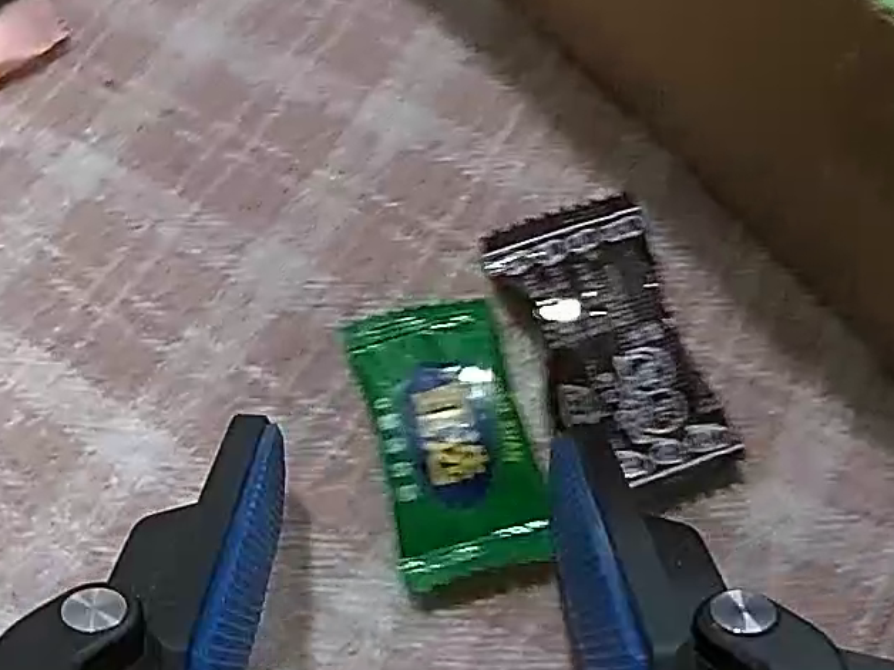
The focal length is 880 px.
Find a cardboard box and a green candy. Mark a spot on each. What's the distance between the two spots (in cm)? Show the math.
Cardboard box: at (866, 154), depth ≈ 11.1 cm
Green candy: at (430, 366), depth ≈ 13.2 cm
Gap in the image plane ≈ 6.8 cm
Depth gap = 13.2 - 11.1 = 2.1 cm
Straight-line distance = √(gap in the image plane² + depth gap²) = √(6.8² + 2.1²) = 7.1 cm
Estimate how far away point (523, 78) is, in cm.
17.2
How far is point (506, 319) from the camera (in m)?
0.146
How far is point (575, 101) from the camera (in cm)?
16.8
